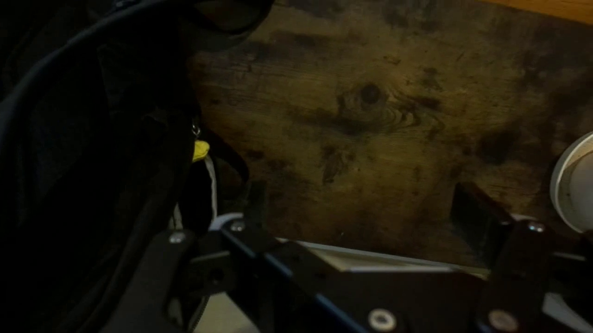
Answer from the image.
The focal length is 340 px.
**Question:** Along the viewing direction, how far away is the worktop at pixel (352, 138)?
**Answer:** 45.0 cm

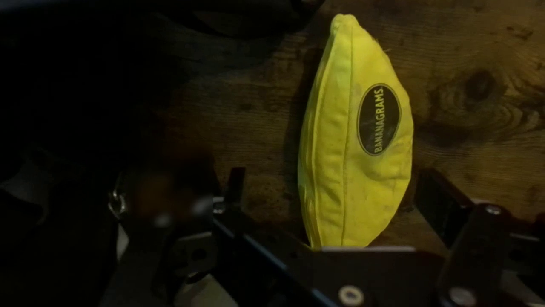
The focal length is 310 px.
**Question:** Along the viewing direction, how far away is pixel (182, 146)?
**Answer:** 27.4 cm

